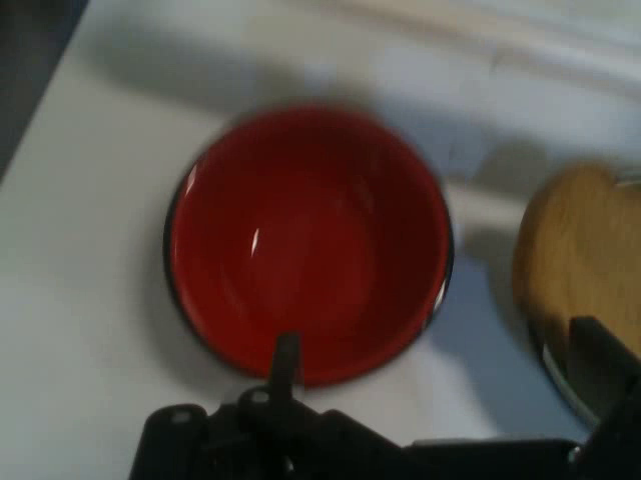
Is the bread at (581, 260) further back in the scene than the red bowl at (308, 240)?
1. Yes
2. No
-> 2.
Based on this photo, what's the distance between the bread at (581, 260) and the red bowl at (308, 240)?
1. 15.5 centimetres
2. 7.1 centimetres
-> 1.
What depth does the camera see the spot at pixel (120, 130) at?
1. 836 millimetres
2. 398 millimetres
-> 2.
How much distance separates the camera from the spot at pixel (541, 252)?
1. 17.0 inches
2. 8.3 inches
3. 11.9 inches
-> 3.
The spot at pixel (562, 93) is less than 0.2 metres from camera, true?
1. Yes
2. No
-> 2.
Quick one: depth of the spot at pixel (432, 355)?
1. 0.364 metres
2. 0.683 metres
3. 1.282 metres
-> 1.
